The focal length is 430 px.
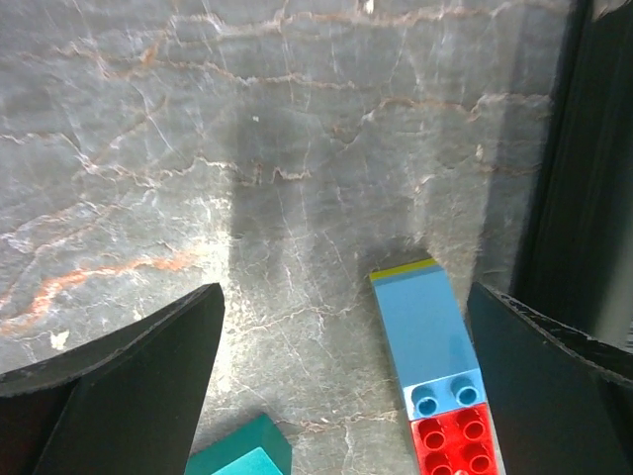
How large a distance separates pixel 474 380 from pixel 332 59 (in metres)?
0.143

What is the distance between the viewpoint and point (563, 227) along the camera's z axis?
0.161 meters

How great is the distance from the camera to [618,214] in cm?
13.6

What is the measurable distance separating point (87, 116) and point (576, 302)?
0.209m

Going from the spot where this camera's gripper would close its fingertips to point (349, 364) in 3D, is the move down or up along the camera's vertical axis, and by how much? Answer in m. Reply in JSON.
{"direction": "down", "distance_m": 0.045}

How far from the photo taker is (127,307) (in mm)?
206

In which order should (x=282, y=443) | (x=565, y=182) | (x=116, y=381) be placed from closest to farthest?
(x=116, y=381) → (x=565, y=182) → (x=282, y=443)

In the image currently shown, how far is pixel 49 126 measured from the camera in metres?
0.189

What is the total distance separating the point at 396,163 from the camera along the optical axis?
7.56 inches

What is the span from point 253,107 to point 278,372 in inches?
4.96

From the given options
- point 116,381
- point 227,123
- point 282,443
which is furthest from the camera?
point 282,443

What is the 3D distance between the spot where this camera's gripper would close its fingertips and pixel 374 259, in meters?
0.056

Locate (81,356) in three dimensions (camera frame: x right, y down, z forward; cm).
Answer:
(-4.6, 2.4, 8.8)

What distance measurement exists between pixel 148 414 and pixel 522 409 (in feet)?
0.282

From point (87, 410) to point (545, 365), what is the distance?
88mm

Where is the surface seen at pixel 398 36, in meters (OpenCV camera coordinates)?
(0.035, -0.086, 0.180)

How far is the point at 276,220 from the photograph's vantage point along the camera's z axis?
0.198 m

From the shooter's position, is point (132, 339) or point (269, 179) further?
point (269, 179)

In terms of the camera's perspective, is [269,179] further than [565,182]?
Yes

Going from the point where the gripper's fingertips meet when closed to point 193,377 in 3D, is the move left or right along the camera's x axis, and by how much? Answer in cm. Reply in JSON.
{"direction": "left", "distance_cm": 4.4}

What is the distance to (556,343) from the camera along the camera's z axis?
0.086m

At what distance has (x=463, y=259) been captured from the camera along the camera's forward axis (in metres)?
0.202

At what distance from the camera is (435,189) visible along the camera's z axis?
0.638 ft

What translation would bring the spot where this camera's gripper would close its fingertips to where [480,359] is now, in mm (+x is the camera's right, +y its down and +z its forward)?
(42, 20, -18)

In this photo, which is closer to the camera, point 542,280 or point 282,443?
point 542,280

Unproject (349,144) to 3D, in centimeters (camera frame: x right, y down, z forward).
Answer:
(1.5, -4.1, 19.0)

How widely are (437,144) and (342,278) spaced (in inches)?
2.98
